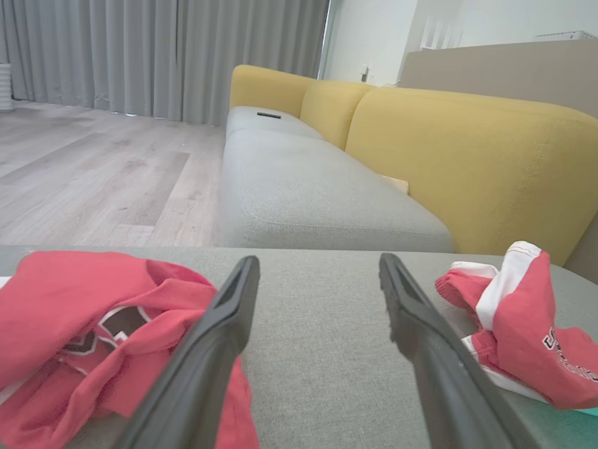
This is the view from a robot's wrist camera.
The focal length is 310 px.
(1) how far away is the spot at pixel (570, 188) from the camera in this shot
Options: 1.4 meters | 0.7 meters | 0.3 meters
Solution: 0.7 meters
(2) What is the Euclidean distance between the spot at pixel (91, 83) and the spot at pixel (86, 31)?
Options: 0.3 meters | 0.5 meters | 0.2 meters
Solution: 0.5 meters
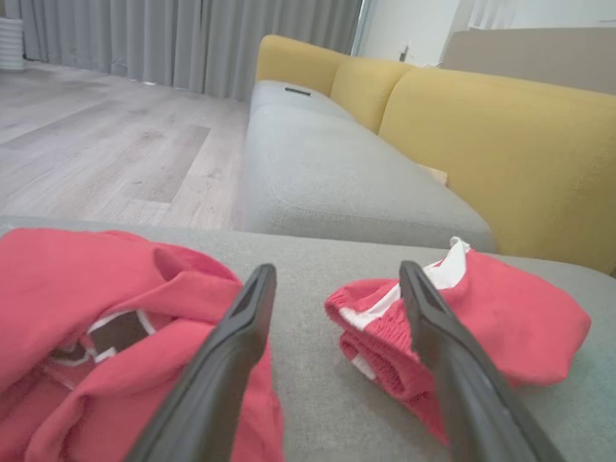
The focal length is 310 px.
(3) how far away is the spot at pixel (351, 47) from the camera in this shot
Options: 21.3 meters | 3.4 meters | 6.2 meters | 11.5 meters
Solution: 3.4 meters
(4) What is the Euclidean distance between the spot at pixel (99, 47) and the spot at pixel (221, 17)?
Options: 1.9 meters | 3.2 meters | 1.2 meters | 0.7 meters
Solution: 1.2 meters
